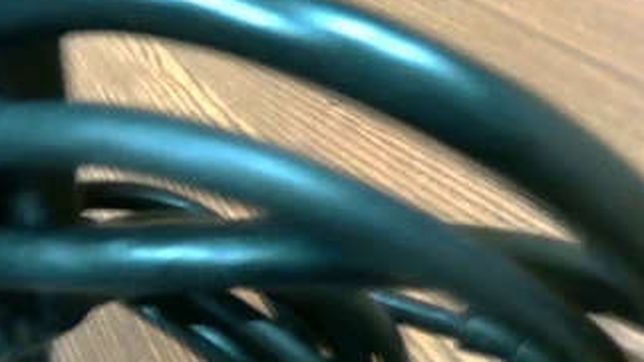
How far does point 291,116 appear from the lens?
0.416 meters

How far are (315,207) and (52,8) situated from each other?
27 mm

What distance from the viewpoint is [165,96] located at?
449 mm

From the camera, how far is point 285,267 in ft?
0.201

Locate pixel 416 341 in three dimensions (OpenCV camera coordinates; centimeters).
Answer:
(4.2, 7.1, 28.6)

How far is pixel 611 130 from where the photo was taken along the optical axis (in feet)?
1.211

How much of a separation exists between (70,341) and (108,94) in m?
0.208

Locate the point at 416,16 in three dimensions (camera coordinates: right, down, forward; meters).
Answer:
(0.072, -0.124, 0.488)

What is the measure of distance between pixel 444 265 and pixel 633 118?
0.359m

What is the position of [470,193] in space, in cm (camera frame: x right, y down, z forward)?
(8.0, 0.7, 34.6)

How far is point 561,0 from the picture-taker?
480 millimetres

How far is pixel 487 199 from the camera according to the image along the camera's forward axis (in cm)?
34.1

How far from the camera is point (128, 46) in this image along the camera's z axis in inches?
19.90

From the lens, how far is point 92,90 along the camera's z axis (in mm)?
467

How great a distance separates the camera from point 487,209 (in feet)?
1.101
